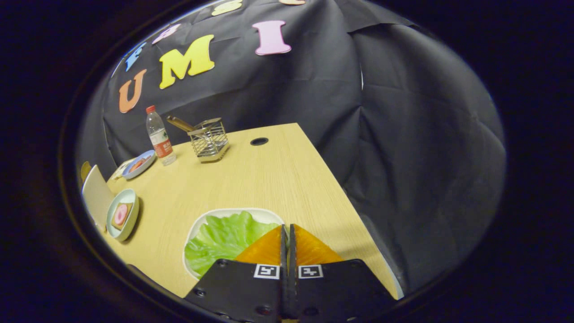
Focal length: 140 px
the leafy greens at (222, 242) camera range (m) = 0.14
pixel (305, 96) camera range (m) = 0.62
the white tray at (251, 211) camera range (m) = 0.18
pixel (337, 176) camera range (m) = 0.89
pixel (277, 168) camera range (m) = 0.30
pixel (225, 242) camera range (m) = 0.14
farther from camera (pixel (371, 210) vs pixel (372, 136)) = pixel (371, 210)
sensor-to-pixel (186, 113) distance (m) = 0.54
